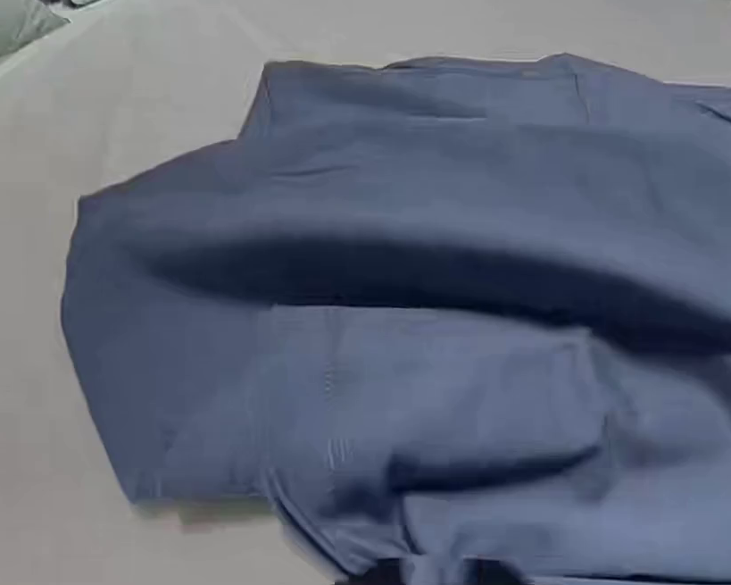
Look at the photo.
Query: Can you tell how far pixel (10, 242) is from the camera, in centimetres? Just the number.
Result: 22.5
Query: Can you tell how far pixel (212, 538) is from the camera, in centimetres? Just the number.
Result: 12.2
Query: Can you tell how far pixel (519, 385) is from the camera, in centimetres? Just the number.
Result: 13.2
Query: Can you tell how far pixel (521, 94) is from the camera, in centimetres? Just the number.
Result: 27.9
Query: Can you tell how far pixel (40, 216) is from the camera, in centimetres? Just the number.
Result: 23.7
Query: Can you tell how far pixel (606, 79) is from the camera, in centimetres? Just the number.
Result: 30.2
